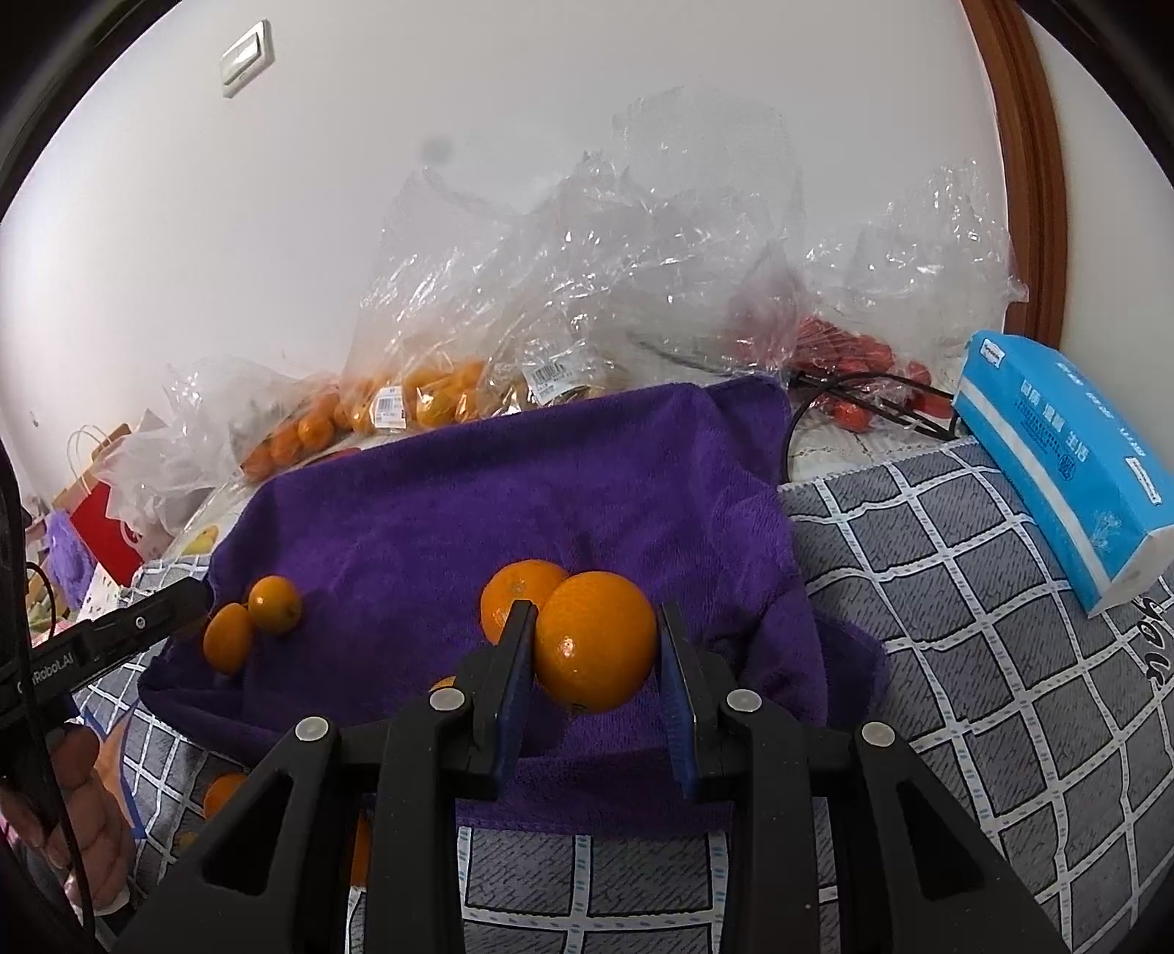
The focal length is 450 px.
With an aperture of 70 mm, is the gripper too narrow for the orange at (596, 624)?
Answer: nope
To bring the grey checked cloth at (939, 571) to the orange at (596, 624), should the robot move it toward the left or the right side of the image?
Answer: left
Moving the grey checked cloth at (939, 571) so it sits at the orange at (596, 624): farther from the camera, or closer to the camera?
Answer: closer
